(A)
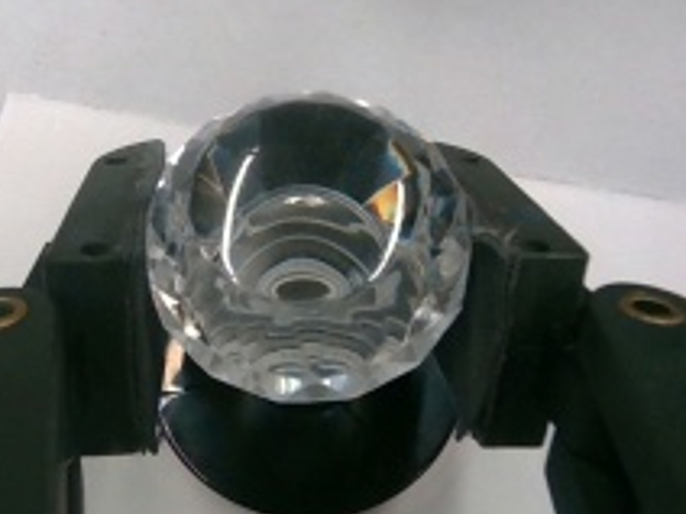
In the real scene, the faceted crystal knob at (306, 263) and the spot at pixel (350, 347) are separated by 16 millimetres, point to point.
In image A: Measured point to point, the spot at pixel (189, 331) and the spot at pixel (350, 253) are 26 millimetres apart.
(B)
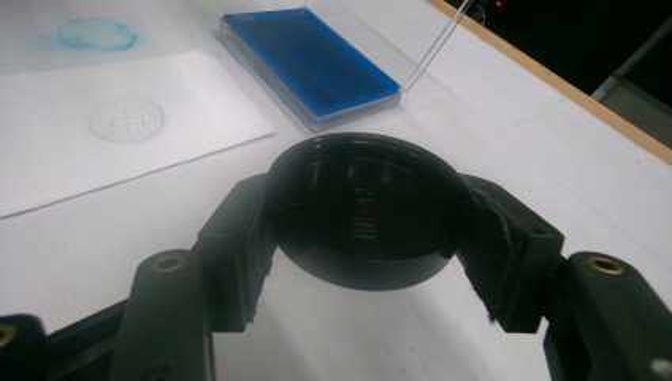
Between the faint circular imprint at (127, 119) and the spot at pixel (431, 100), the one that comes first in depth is the faint circular imprint at (127, 119).
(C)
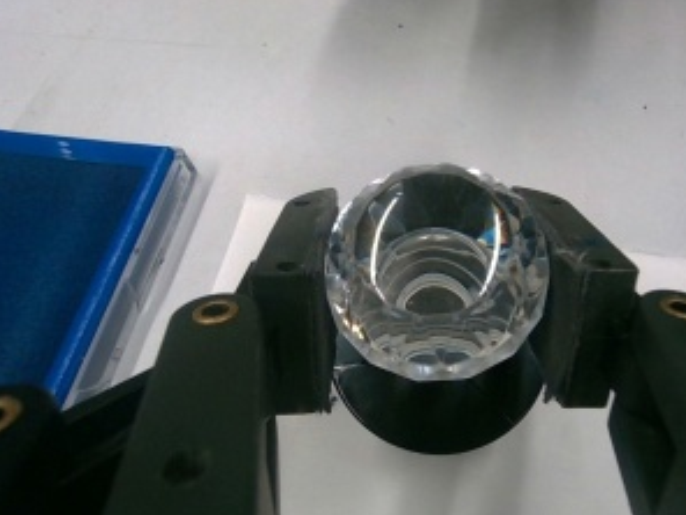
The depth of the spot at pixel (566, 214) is 97 millimetres.
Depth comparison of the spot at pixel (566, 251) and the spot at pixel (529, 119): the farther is the spot at pixel (529, 119).
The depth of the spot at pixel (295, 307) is 83 millimetres.
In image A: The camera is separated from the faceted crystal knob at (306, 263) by 102 millimetres.
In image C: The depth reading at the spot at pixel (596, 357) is 82 millimetres.
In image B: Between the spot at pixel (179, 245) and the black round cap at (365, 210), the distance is 110 millimetres.
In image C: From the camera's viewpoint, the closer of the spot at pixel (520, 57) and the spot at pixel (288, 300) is the spot at pixel (288, 300).
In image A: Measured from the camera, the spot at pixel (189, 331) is 89 millimetres away.
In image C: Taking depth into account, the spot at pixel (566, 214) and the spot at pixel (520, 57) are 122 millimetres apart.
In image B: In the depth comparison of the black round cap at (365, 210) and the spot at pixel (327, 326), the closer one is the black round cap at (365, 210).
